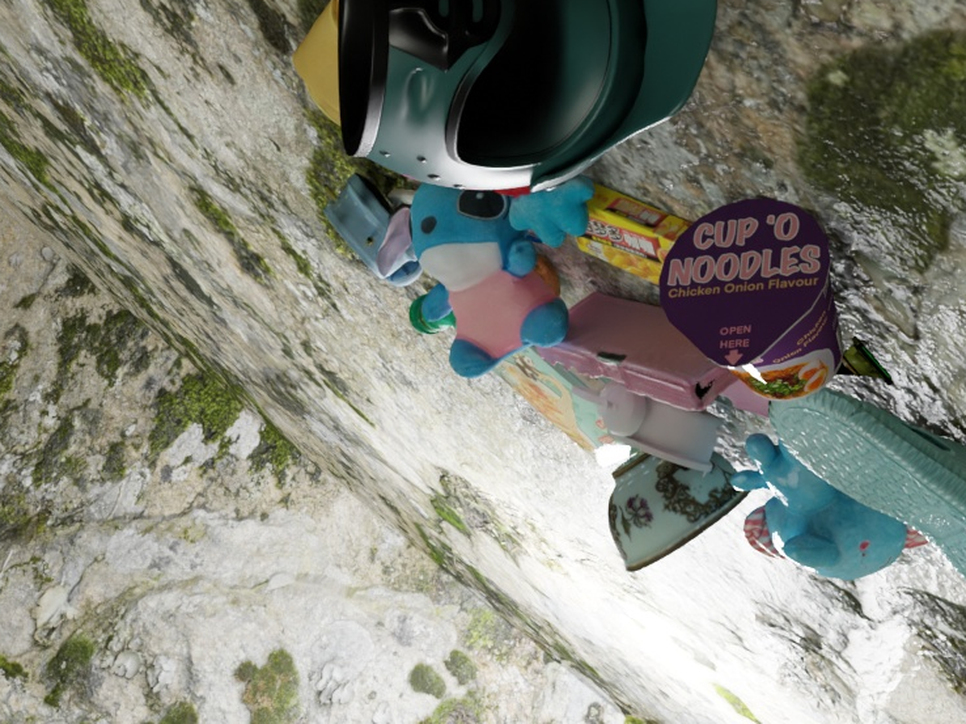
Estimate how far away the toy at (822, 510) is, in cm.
105.6
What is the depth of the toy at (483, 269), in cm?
109.9
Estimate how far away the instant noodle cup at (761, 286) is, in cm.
87.2
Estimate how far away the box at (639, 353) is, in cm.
107.5
